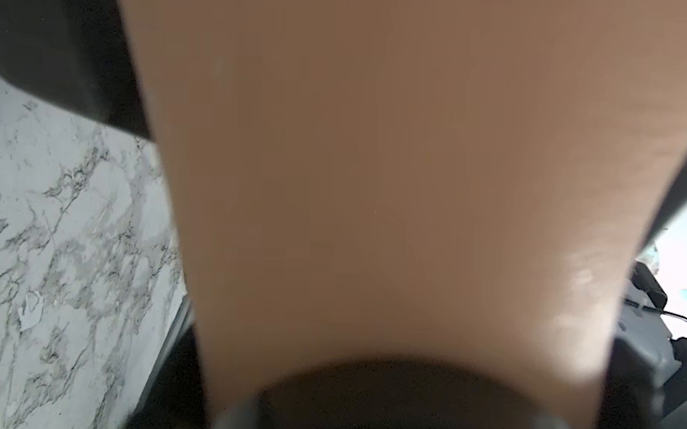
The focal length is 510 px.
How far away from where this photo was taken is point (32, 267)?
1.057 feet

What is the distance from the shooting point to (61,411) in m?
0.367

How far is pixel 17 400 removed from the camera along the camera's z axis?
1.014ft

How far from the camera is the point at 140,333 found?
1.772ft

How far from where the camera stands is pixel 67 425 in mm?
374

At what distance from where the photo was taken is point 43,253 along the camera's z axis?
33.5 centimetres

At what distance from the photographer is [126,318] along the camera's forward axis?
499 millimetres

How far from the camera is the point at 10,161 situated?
0.296m

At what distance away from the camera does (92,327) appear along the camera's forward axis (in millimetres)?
417
